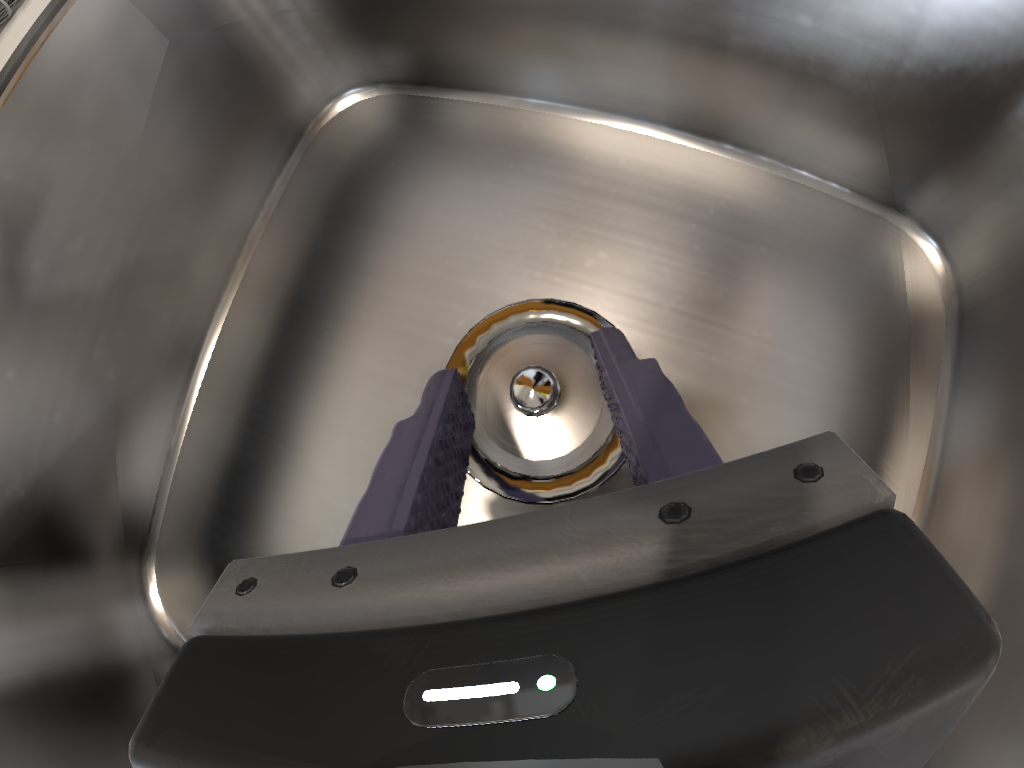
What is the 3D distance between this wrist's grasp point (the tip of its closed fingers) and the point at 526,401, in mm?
12

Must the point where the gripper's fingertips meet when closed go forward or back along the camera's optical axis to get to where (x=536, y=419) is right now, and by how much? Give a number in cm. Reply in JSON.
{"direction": "forward", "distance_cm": 2.5}

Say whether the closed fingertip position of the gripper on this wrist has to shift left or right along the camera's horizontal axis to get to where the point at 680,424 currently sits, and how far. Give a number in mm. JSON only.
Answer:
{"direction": "right", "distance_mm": 29}

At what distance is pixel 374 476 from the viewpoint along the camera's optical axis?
123mm

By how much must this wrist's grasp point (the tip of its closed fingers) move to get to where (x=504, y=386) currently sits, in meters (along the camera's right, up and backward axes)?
(-0.010, -0.003, -0.030)

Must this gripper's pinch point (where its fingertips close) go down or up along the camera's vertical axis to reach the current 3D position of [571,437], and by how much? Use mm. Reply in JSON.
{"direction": "down", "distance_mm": 24}

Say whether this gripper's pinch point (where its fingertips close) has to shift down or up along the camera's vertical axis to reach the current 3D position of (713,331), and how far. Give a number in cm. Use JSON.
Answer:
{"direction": "up", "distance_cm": 2.1}

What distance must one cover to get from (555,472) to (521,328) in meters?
0.064

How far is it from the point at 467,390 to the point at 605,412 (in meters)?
0.060

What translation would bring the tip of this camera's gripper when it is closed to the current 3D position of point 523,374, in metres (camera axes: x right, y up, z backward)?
(-0.002, 0.002, -0.011)

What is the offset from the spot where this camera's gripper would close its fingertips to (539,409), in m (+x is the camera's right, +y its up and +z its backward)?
(0.004, -0.012, -0.008)

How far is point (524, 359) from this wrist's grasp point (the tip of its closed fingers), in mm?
32

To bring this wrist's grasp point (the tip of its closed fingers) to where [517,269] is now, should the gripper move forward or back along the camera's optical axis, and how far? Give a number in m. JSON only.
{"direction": "forward", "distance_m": 0.047}

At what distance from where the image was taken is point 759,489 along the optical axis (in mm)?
64

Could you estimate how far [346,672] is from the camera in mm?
53

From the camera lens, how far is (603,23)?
180 millimetres

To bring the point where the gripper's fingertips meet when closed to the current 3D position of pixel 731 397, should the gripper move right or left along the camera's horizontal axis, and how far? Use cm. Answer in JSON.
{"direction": "right", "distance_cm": 8.8}

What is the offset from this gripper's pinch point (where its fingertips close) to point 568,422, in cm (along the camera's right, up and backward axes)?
(1.6, -1.8, -2.3)

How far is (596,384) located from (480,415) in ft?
0.167

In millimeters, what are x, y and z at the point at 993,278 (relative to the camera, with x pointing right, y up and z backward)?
(227, 50, -158)
